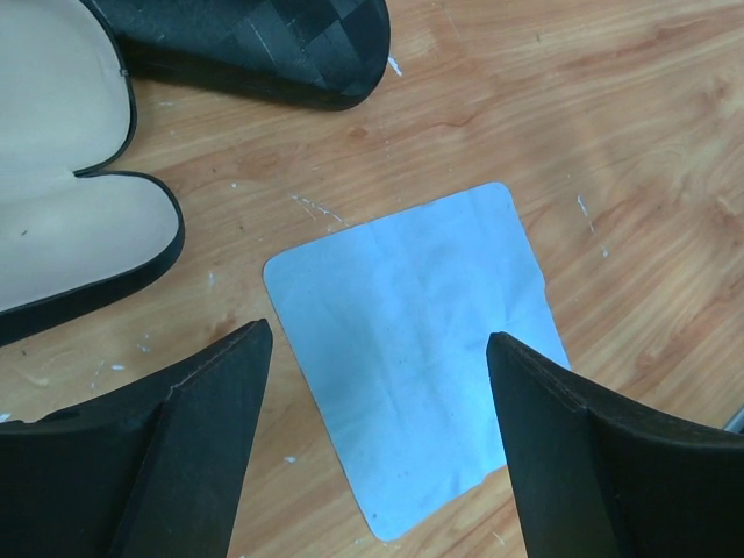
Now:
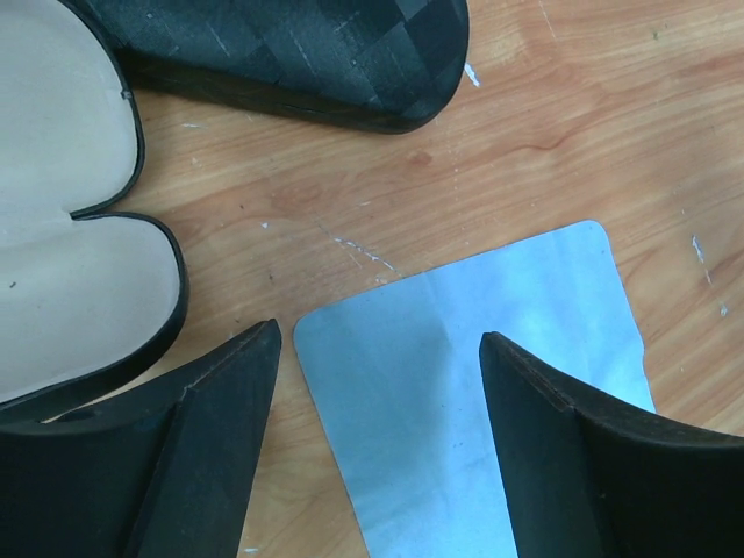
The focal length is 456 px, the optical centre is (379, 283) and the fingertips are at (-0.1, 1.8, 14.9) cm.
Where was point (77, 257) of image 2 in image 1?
[81, 208]
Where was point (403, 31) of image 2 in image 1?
[340, 27]
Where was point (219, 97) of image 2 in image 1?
[193, 79]
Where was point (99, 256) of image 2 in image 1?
[102, 207]
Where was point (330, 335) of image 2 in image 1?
[293, 273]
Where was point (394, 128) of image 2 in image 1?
[336, 105]
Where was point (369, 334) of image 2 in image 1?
[325, 272]
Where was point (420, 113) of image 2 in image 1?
[356, 92]
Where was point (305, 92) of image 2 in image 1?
[264, 73]
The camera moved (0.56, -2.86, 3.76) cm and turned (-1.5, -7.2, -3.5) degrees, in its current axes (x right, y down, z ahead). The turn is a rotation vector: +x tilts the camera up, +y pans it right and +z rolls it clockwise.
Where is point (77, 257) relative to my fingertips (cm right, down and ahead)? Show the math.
In image 1: (81, 208)
Lens distortion: small
With the camera's turn undone = (81, 208) rotated by (1.5, 7.2, 3.5) degrees = (161, 186)
Shift in x = 161 - 77 = 84 px
Pixels from centre = 161 - 379 = -218 px
Depth = (focal length * move right - pixels from centre * move ahead) / shift = (456 * 0.56 - (-218) * 3.76) / 84 = (255.36 - (-819.68)) / 84 = 1075.04 / 84 = 12.8 cm
Right of the camera: about -8.6 cm
Down from the camera: about -0.7 cm
From the fingertips = (right, down, depth) - fingertips = (-8.6, -0.7, 12.8) - (-0.1, 1.8, 14.9) = (-8.5, -2.5, -2.1) cm
Between the fingers? no
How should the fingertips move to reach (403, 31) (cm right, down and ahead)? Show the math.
In image 1: (340, 27)
Lens distortion: small
With the camera's turn undone = (340, 27) rotated by (1.5, 7.2, 3.5) degrees = (414, 11)
Shift in y = 11 - 31 = -20 px
Pixels from centre = 11 - 283 = -272 px
Depth = (focal length * move down - pixels from centre * move ahead) / shift = (456 * (-2.86) - (-272) * 3.76) / (-20) = (-1304.16 - (-1022.72)) / (-20) = -281.44 / (-20) = 14.1 cm
Right of the camera = (x - centre x) * depth / focal length = (403 - 379) * 14.1 / 456 = 0.7 cm
Down from the camera = (y - centre y) * depth / focal length = (31 - 283) * 14.1 / 456 = -7.8 cm
From the fingertips = (right, down, depth) - fingertips = (0.7, -7.8, 14.1) - (-0.1, 1.8, 14.9) = (0.8, -9.6, -0.8) cm
Between the fingers? no
